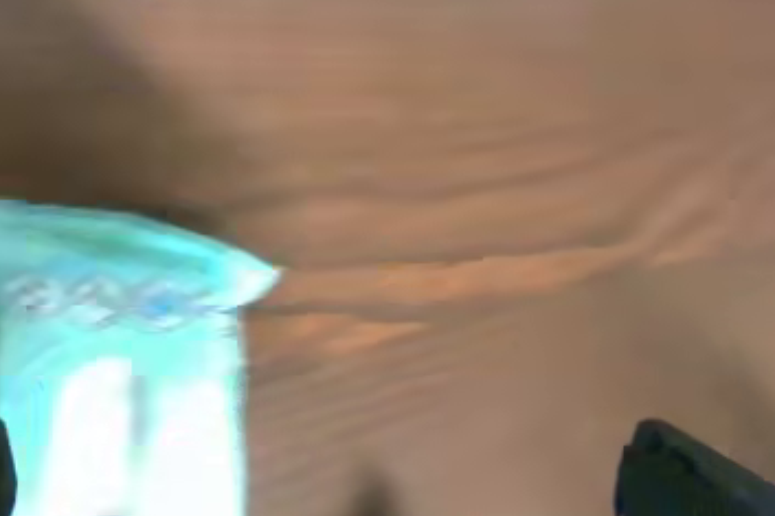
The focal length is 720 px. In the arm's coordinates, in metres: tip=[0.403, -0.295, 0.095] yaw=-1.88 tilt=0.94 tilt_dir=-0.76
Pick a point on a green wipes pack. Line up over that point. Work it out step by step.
Green wipes pack: pixel (108, 396)
Spot straight below the gripper: (131, 466)
Error right in the image ~ -0.007 m
Error up in the image ~ 0.015 m
Image right, in the arm's axes = (cos(yaw), sin(yaw)) = (cos(-1.88), sin(-1.88)) = (-0.304, -0.953)
Image up, in the arm's axes = (-sin(yaw), cos(yaw)) = (0.953, -0.304)
Move = error right * image right + error up * image up = -0.007 * (-0.304, -0.953) + 0.015 * (0.953, -0.304) = (0.016, 0.002) m
Goal = tip + move = (0.403, -0.295) + (0.016, 0.002) = (0.419, -0.293) m
Distance to move = sqrt(0.016**2 + 0.002**2) = 0.016 m
Already lined up (within 0.02 m)? 0.016 < 0.02, so yes
